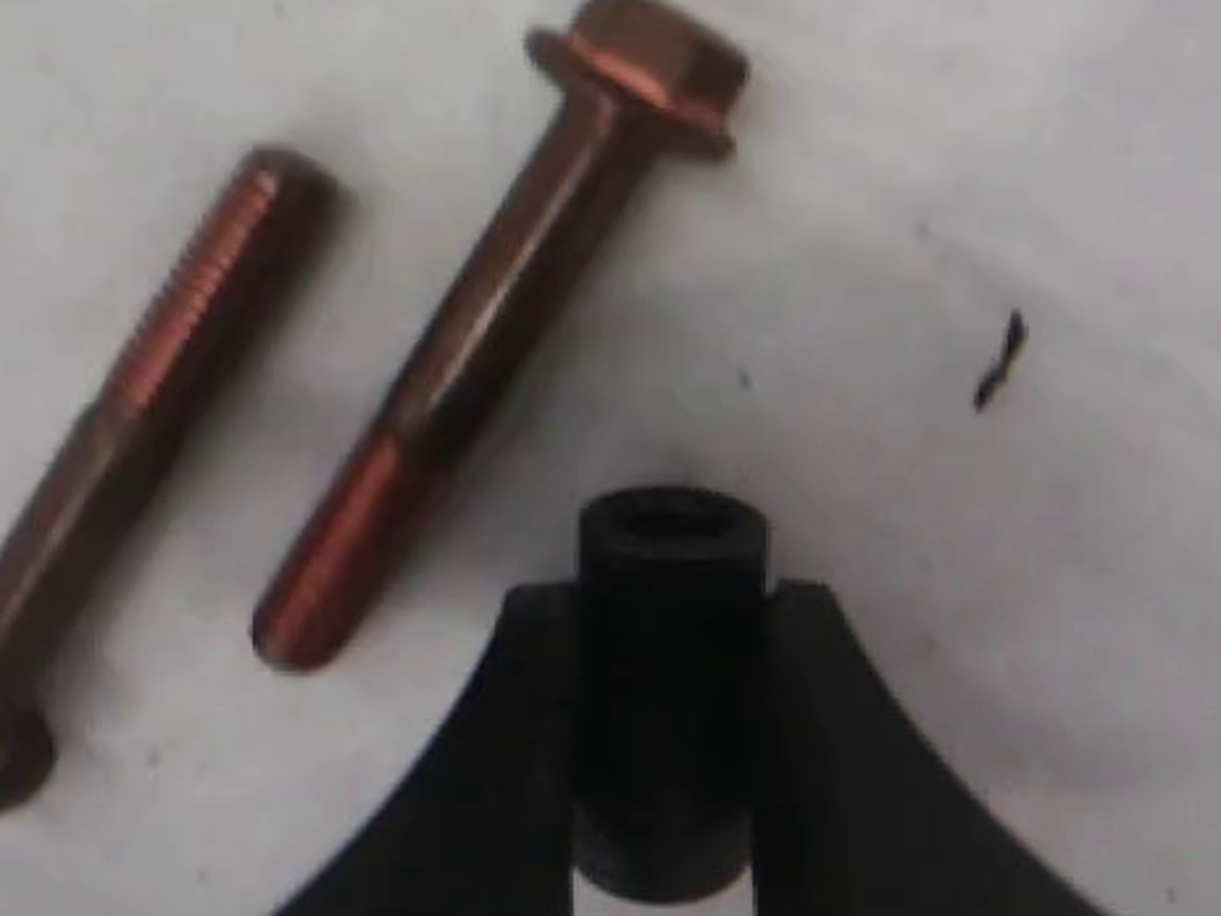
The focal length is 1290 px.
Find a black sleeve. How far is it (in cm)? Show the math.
Pixel: (672, 690)
Opposite edges: (665, 904), (674, 486)
Span in the image = √((674 - 665)² + (904 - 486)²) = 418 px
Physical span ≈ 3.6 cm
Distance from the camera = focal length · physical span / span in the image = 1290 · 3.6 / 418 = 11.1 cm
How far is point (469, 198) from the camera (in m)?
0.123
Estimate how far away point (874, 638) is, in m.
0.136
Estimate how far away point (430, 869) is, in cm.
7.5
